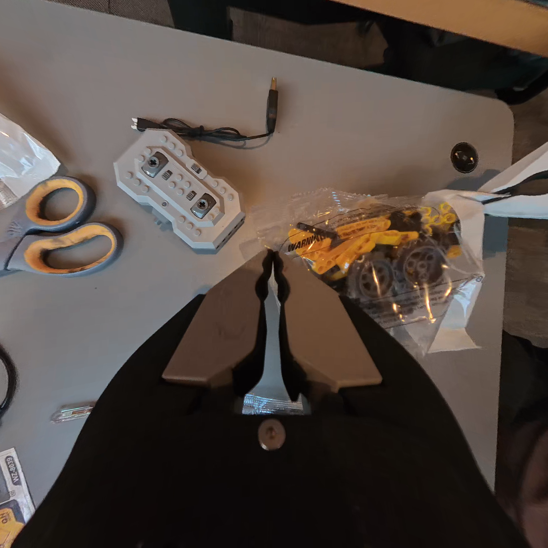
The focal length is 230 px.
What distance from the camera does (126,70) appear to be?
0.213 metres

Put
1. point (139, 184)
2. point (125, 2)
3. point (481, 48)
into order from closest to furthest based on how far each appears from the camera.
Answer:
1. point (139, 184)
2. point (481, 48)
3. point (125, 2)

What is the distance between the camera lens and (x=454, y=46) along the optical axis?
51.1 centimetres

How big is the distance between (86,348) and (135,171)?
6.34 inches

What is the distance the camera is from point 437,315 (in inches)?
6.39

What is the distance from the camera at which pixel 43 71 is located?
0.667 ft

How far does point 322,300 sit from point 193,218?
13.8 cm

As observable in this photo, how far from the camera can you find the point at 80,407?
0.203 m

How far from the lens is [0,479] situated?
7.67 inches

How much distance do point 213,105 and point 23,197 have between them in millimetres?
188

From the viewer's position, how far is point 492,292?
0.266 metres

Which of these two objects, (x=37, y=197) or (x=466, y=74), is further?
(x=466, y=74)

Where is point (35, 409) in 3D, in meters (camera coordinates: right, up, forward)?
(-0.207, -0.118, 0.199)

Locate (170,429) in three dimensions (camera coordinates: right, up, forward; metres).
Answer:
(-0.023, -0.034, 0.051)

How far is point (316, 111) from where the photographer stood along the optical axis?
240 mm

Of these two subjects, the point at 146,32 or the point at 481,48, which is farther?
the point at 481,48

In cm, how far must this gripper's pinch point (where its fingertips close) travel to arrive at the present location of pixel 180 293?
11.6

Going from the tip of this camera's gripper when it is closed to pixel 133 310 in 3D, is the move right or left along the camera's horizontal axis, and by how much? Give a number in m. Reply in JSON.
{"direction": "left", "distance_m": 0.130}

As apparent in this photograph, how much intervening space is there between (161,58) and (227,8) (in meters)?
0.135

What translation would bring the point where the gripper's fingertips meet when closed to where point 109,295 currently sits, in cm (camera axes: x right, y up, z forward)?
(-15.0, -3.5, 5.7)

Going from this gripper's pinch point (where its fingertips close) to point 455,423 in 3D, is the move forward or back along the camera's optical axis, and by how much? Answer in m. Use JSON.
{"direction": "back", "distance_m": 0.097}

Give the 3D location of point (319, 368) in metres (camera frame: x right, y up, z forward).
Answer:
(0.013, -0.028, 0.067)

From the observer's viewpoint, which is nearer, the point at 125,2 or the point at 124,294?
the point at 124,294

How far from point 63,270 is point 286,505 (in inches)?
9.50

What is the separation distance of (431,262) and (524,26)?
0.759 feet

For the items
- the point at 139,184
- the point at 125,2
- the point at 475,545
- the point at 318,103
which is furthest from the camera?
the point at 125,2

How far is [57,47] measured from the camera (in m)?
0.205
